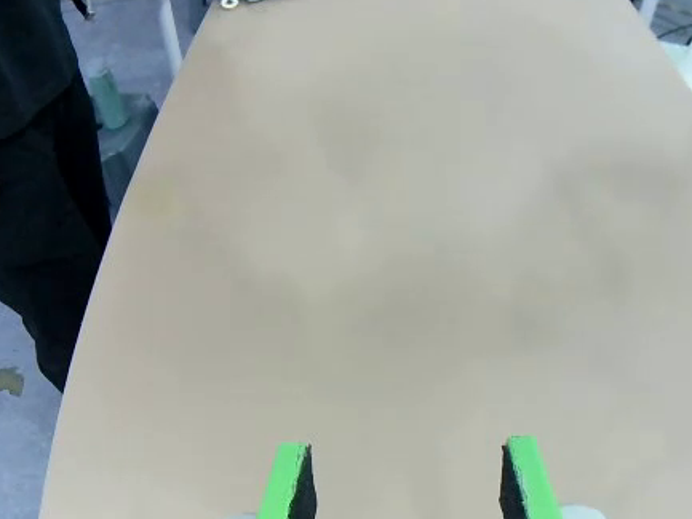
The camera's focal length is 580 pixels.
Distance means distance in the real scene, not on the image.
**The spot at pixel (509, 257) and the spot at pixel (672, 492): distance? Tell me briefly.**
21.4 cm

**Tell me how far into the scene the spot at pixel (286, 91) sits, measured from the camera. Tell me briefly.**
Around 58.7 cm.

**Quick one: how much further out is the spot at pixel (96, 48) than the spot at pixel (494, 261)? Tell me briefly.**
Close to 201.8 cm.

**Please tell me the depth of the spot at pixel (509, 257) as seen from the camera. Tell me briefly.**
Its depth is about 43.6 cm.

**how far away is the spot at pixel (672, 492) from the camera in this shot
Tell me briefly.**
30.9 cm from the camera.

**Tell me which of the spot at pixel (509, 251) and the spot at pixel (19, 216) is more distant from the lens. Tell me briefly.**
The more distant is the spot at pixel (19, 216).

